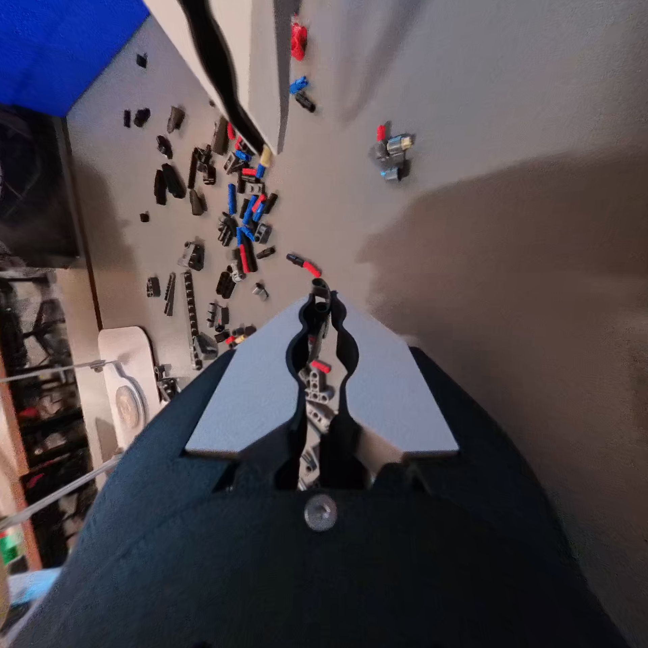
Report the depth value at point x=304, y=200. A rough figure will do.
0.19 metres
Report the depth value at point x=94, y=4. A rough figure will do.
0.24 metres
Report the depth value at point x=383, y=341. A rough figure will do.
0.10 metres
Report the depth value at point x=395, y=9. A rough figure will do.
0.15 metres
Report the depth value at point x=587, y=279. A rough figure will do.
0.12 metres
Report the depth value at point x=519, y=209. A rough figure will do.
0.13 metres
